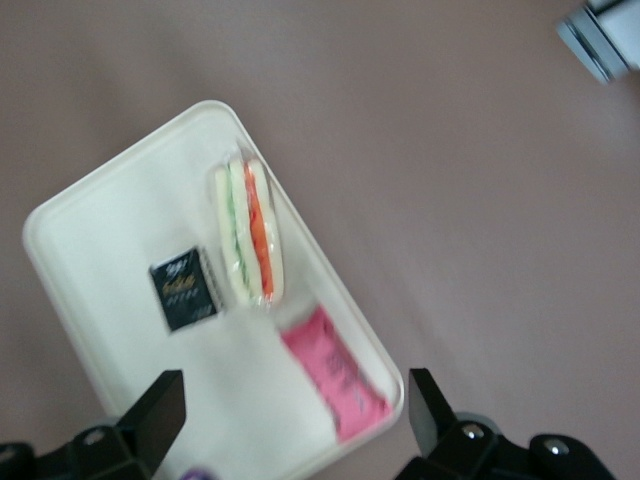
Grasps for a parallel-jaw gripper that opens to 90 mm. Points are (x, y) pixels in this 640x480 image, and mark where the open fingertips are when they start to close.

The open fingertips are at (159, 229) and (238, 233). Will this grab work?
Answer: No

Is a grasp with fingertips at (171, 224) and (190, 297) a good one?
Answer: No

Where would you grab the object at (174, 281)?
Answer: [[145, 272], [215, 247]]

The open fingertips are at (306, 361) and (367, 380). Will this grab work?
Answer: No

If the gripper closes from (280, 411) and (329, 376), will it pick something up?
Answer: No

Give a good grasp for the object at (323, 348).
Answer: [[308, 388], [365, 354]]

